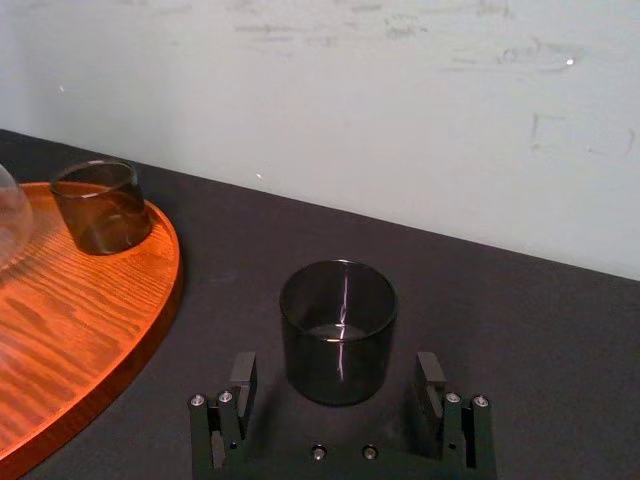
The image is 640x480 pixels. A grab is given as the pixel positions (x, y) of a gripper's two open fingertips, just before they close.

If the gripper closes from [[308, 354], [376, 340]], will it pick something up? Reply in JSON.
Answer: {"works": false, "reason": "too_narrow"}

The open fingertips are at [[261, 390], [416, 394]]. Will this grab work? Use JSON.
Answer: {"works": false, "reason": "slips"}

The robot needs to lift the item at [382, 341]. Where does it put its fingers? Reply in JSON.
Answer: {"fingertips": [[265, 326], [409, 333]]}

